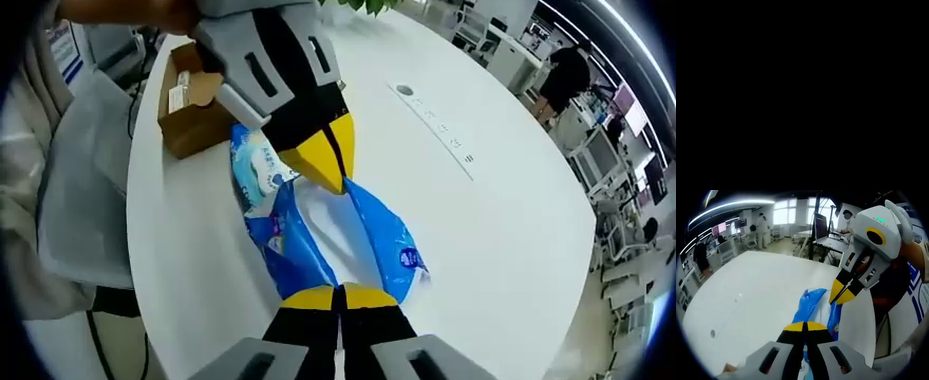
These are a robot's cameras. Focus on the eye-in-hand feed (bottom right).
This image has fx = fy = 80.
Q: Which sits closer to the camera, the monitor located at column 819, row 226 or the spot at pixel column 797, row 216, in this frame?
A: monitor located at column 819, row 226
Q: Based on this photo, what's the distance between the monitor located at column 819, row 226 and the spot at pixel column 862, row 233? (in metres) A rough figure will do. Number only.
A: 0.63
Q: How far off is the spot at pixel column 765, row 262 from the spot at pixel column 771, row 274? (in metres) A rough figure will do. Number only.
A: 0.16
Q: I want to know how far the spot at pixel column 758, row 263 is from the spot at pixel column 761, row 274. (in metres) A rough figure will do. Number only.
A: 0.15
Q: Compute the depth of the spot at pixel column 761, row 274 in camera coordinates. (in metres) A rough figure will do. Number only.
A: 0.42
